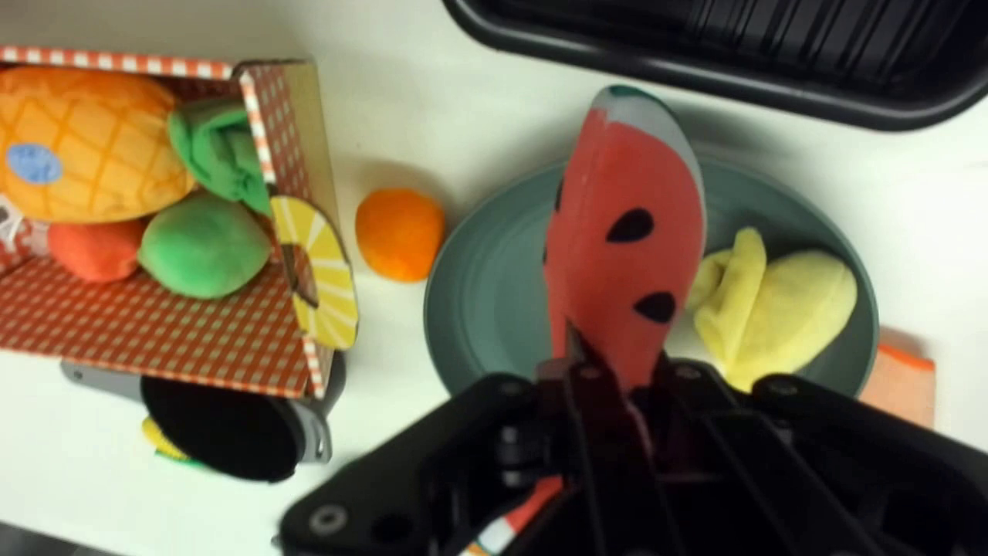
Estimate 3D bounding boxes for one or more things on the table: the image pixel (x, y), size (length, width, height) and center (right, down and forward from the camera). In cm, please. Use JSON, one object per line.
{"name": "small orange toy", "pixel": [399, 232], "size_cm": [4.8, 4.2, 4.7], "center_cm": [-5.1, -3.2, 32.6]}

